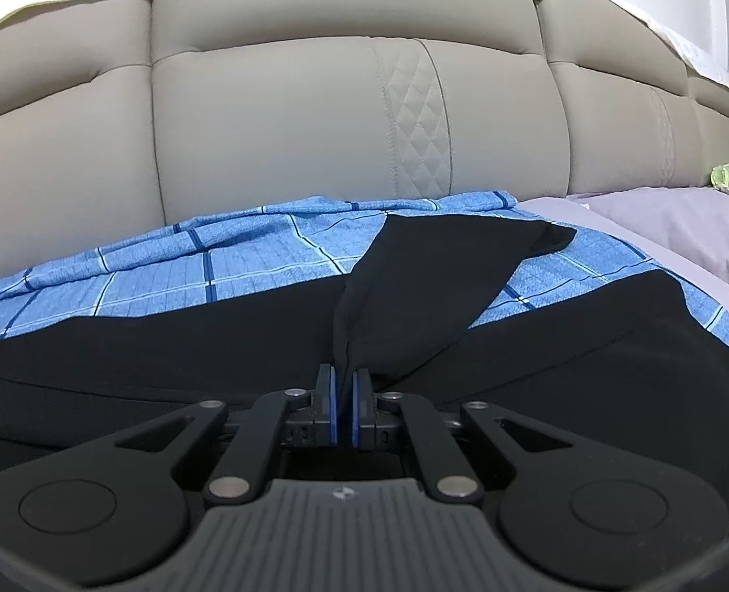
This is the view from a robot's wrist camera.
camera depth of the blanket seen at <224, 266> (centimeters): 36
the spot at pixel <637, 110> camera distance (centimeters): 66
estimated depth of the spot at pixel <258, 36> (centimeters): 43
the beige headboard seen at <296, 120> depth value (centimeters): 45
